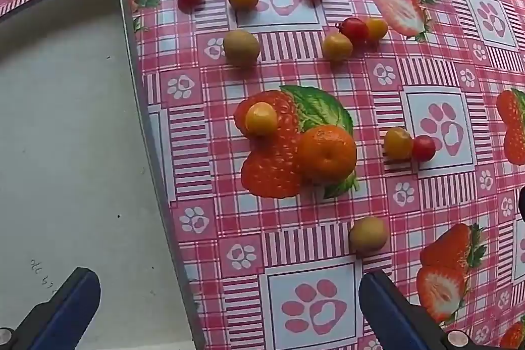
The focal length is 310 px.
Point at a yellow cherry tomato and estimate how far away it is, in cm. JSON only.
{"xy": [262, 117], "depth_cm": 20.0}
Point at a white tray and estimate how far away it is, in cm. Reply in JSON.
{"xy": [49, 183], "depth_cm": 21.5}
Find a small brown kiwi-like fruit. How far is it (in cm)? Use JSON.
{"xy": [240, 46], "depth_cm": 19.9}
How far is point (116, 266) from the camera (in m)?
0.212
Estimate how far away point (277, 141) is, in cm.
21.7
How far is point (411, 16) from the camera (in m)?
0.216
